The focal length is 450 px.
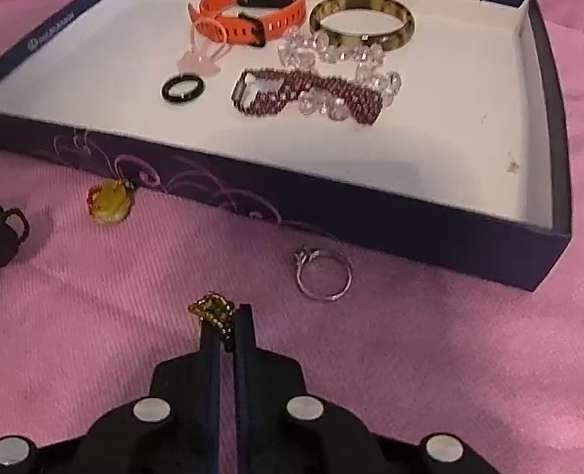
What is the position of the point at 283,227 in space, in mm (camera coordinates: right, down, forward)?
(-3, -3, 163)

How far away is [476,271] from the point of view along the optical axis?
0.141 meters

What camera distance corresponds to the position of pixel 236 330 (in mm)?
112

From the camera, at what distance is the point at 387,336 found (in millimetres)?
136

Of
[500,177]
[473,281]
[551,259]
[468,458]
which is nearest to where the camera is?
[468,458]

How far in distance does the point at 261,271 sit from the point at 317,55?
124mm

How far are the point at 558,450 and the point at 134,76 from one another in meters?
0.262

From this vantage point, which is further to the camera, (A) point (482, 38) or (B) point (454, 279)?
(A) point (482, 38)

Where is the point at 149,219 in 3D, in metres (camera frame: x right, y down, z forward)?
(-0.056, -0.007, 0.171)

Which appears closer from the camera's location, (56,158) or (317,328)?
(317,328)

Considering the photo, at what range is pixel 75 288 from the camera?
15.2 cm

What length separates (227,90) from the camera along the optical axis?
215mm

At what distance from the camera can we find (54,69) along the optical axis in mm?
251

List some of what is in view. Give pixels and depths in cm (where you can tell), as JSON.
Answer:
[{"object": "small gold charm", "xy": [213, 310], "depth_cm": 12.4}, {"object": "silver ring", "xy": [323, 275]}]

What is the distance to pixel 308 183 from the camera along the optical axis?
13.8 cm

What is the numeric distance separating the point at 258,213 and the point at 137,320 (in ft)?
0.187

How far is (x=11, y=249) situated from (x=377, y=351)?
133 millimetres

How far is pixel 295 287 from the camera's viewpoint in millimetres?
149
